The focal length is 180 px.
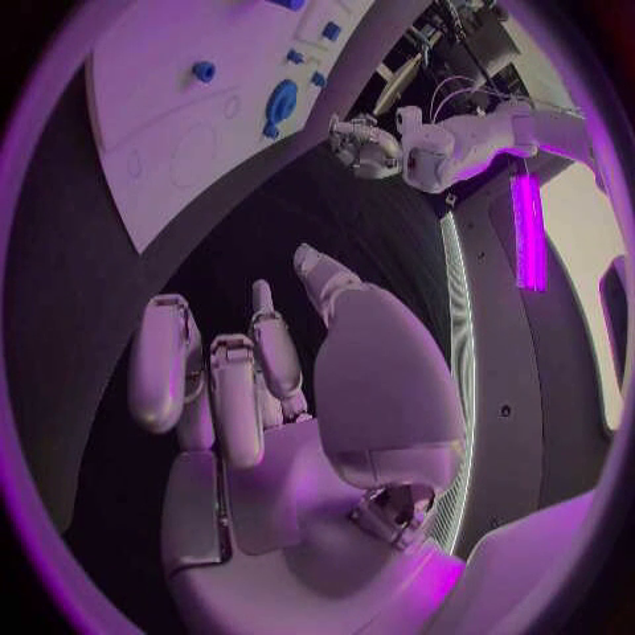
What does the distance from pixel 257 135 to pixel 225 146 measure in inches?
2.70

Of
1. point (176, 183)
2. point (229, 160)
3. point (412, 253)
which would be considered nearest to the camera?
point (176, 183)

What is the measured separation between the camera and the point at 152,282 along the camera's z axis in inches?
7.68

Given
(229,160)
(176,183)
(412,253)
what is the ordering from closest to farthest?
(176,183) < (229,160) < (412,253)

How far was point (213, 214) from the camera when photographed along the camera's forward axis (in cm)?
26.5

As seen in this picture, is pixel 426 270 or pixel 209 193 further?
pixel 426 270

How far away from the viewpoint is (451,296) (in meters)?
1.559

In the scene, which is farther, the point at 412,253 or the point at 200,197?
the point at 412,253

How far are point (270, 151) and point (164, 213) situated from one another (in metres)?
0.247

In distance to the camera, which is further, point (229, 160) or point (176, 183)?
point (229, 160)

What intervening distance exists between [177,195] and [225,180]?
0.347ft

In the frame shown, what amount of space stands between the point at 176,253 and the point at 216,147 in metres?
0.141

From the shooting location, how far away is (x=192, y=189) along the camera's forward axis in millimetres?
170

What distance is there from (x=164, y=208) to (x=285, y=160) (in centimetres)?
35.2

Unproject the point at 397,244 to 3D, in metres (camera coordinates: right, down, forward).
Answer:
(0.565, -0.394, 1.076)

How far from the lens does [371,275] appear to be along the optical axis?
816 millimetres

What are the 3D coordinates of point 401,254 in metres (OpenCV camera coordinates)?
(0.584, -0.334, 1.066)

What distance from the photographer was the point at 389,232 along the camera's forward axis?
3.444ft

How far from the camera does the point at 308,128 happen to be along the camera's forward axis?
37.3 centimetres

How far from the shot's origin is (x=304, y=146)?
1.436 feet

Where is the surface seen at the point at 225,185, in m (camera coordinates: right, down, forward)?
(-0.143, -0.174, 0.244)

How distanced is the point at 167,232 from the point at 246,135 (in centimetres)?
15.1

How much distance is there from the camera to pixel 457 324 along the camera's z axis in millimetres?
1356
